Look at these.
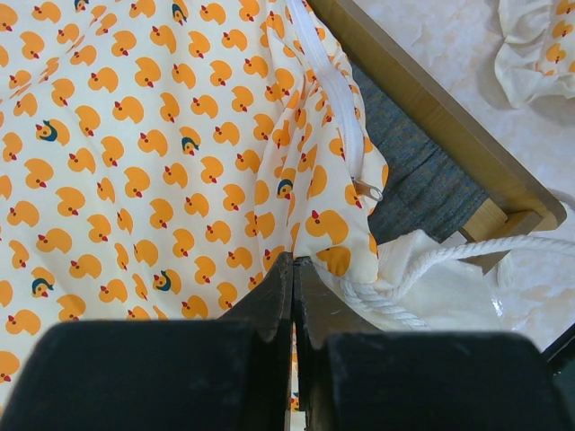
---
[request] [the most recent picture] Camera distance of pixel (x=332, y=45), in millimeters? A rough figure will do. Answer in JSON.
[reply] {"estimate_mm": 224}
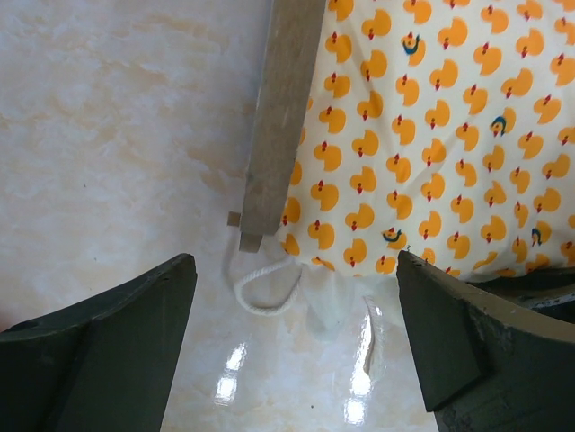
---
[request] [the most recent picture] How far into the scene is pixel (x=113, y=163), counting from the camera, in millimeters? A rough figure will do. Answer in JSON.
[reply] {"estimate_mm": 299}
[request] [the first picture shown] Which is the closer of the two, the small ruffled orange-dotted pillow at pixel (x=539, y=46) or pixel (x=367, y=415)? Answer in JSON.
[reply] {"estimate": "pixel (x=367, y=415)"}
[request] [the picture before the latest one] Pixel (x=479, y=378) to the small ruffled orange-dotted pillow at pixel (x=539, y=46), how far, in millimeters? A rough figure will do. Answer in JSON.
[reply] {"estimate_mm": 397}
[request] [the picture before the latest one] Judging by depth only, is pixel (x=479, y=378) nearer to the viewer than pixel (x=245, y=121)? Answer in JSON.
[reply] {"estimate": true}
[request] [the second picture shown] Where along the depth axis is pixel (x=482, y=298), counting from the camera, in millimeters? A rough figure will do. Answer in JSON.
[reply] {"estimate_mm": 93}
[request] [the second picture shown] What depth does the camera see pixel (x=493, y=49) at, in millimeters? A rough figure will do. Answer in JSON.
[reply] {"estimate_mm": 206}
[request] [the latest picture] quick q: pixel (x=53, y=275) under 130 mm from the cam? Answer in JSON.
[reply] {"estimate": false}
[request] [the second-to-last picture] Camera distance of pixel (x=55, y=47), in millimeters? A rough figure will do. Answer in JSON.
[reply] {"estimate_mm": 223}
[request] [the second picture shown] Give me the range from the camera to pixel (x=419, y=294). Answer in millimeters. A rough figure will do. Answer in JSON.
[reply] {"estimate_mm": 121}
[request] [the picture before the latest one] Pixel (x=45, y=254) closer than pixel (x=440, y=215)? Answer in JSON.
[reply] {"estimate": true}
